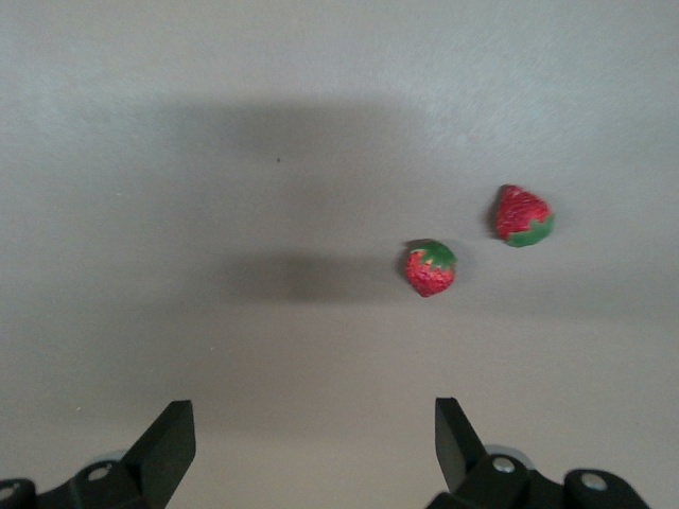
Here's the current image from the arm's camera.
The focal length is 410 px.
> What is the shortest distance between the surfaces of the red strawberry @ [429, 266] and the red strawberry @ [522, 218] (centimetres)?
2.9cm
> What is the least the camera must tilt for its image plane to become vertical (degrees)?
71 deg
